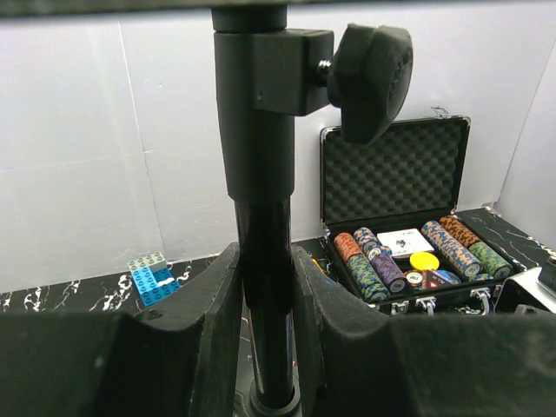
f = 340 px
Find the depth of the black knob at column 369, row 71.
The depth is 7.6 cm.
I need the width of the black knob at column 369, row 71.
2.0 cm or so.
